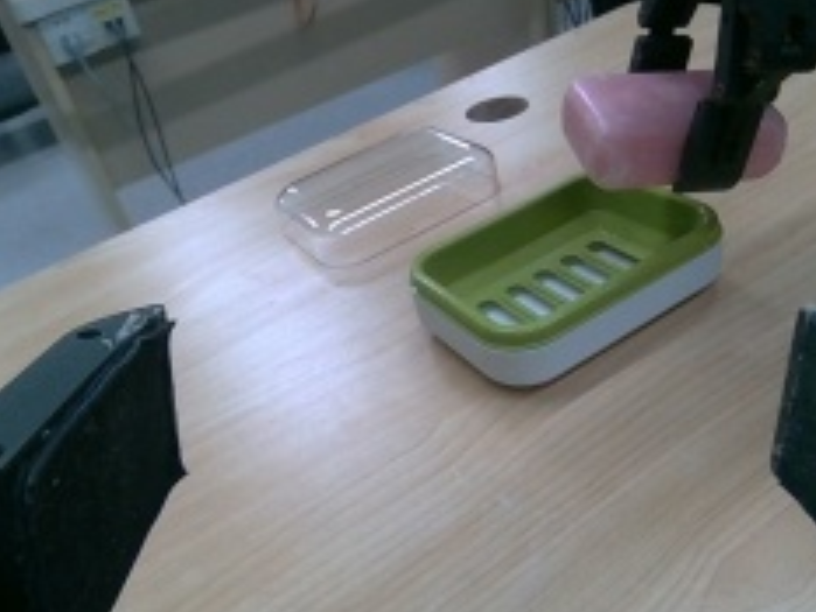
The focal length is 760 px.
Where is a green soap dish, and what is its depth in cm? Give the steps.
Position in the image: (593, 257)
Edges: (441, 339), (707, 207)
Size in the image = √((707 − 441)² + (339 − 207)²) = 297 px
True size ≈ 13.5 cm
Depth = focal length × true size ÷ size in the image = 760 × 13.5 ÷ 297 = 34.5 cm
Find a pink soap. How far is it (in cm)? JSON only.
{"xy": [628, 110], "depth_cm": 29.2}
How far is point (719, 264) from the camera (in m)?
0.346
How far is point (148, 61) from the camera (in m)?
1.490
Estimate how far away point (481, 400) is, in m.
0.333
